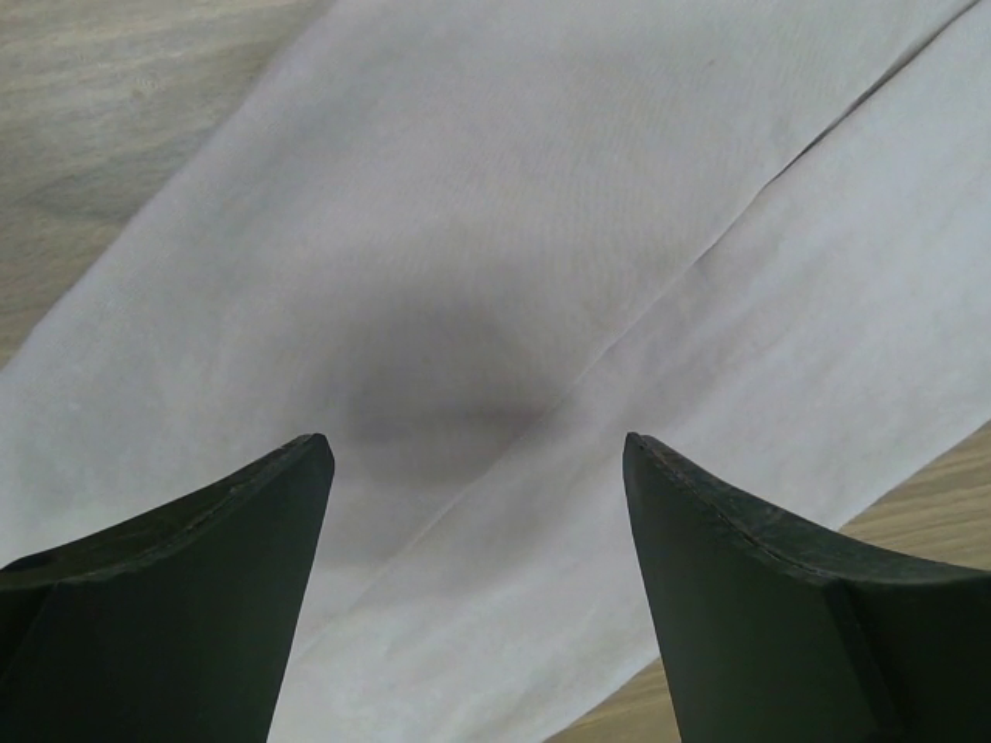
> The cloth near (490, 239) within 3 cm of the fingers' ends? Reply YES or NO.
NO
